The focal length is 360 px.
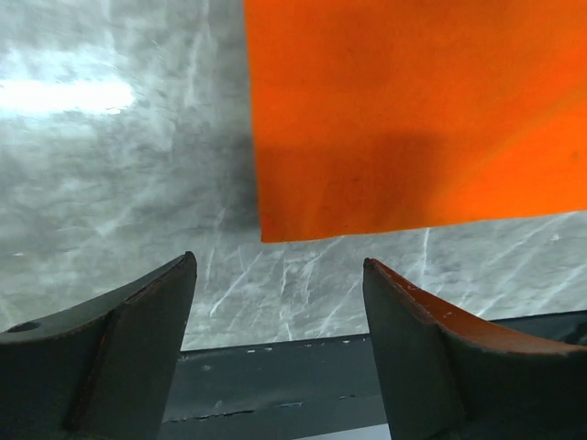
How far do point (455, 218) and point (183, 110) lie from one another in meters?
0.143

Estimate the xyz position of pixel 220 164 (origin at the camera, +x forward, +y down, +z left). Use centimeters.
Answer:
(15.7, -2.5, 3.1)

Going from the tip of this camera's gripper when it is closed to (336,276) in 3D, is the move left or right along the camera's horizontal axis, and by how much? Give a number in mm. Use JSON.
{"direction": "right", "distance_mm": 31}

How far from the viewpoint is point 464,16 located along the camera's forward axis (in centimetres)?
13.4

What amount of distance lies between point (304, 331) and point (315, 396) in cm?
7.1

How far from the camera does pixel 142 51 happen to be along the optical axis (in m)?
0.128

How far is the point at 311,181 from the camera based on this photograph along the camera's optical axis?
0.165m

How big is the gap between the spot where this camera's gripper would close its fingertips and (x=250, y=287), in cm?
5.8

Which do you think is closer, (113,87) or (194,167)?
(113,87)

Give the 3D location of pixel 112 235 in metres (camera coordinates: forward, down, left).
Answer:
(0.167, 0.006, 0.084)

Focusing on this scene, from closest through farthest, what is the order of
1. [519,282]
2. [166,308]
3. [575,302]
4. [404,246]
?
[166,308]
[404,246]
[519,282]
[575,302]

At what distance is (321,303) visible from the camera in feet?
0.717

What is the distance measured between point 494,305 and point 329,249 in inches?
5.65

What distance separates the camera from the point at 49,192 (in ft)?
0.493

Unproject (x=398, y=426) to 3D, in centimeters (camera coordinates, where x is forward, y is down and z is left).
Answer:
(9.9, 5.7, -2.9)

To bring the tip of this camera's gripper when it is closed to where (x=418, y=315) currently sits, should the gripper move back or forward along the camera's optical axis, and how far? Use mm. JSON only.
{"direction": "back", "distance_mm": 63}

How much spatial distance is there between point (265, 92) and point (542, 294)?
0.805 ft

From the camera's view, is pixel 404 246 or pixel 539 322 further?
pixel 539 322

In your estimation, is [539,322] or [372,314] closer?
[372,314]

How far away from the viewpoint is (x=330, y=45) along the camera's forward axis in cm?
13.4

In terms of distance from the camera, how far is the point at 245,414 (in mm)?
261

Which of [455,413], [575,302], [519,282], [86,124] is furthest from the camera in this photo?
[575,302]

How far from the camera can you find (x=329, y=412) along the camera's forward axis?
0.930ft

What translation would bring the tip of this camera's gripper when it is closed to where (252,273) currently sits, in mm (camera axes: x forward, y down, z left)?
(46, 10, 16)

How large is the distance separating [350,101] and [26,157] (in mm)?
132

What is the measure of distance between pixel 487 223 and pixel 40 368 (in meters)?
0.215

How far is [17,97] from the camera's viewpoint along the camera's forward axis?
0.129 m
